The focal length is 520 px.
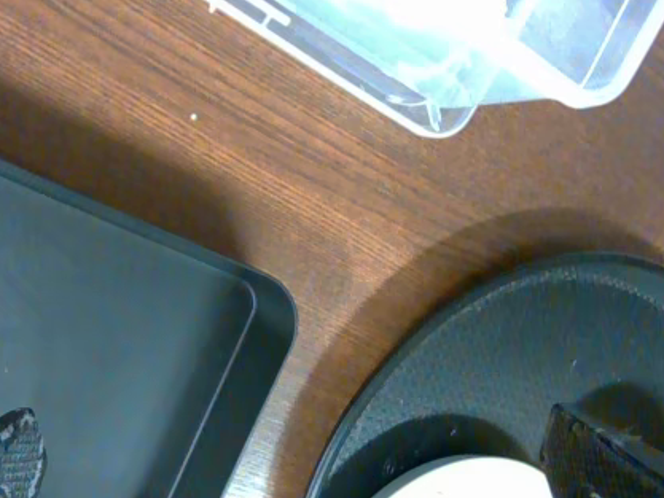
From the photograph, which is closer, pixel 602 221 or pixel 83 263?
pixel 83 263

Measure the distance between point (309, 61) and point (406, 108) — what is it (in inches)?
2.30

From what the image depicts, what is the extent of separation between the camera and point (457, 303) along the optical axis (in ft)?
0.989

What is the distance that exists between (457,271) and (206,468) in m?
0.176

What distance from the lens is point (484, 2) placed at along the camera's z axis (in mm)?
280

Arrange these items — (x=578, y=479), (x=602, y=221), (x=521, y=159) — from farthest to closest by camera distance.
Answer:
(x=602, y=221) → (x=521, y=159) → (x=578, y=479)

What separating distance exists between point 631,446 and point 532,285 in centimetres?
25.9

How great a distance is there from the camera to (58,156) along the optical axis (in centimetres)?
22.5

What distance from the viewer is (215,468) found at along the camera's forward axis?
0.244m

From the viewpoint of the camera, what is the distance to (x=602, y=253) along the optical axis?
332 mm

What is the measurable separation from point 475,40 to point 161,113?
0.142 meters

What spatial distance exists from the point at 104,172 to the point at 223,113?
2.49 inches

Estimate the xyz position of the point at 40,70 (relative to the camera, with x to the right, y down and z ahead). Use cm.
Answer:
(-12.9, -7.9, 21.9)

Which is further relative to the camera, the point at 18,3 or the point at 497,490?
the point at 497,490

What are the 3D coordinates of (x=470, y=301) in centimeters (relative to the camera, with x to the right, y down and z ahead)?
(7.9, 3.0, 30.4)

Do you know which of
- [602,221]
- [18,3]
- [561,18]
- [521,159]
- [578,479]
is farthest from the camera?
[602,221]

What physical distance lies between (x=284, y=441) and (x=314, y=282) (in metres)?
0.089

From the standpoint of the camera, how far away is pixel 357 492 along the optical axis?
0.296 metres

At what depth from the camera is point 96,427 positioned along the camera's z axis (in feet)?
0.790

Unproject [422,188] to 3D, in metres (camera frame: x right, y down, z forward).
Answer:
(0.050, -0.034, 0.295)

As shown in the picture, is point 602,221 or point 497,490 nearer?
point 497,490

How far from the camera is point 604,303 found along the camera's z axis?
0.347 m

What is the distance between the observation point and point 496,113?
0.307 meters
